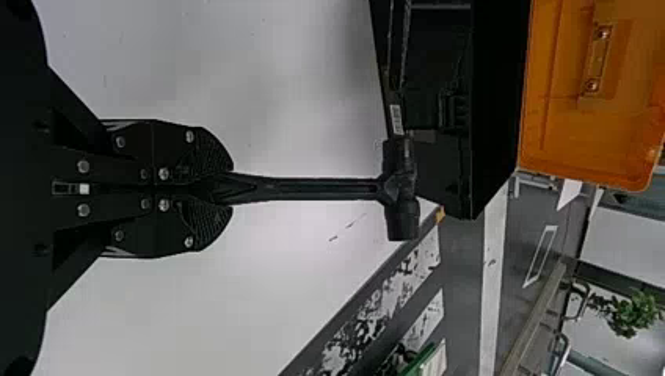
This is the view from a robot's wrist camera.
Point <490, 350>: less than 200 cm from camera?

No.

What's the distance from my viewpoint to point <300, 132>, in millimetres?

420 mm.

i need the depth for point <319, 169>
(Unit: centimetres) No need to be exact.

46 cm.

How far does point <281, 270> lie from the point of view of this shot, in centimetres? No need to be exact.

45 cm.

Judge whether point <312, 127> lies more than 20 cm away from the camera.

Yes.

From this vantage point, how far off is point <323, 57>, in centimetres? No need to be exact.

42 cm.

